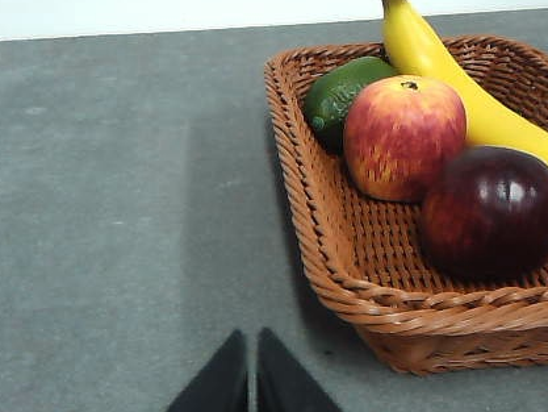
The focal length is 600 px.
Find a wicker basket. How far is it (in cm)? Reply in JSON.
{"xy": [454, 321], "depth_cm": 20.8}
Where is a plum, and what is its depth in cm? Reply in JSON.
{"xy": [489, 208], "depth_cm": 26.7}
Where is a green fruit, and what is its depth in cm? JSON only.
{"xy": [342, 95], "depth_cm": 38.6}
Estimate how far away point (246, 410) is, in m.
0.110
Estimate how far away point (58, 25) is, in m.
0.692
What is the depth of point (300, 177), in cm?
28.9
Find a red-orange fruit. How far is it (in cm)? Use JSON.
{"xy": [404, 136], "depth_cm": 32.3}
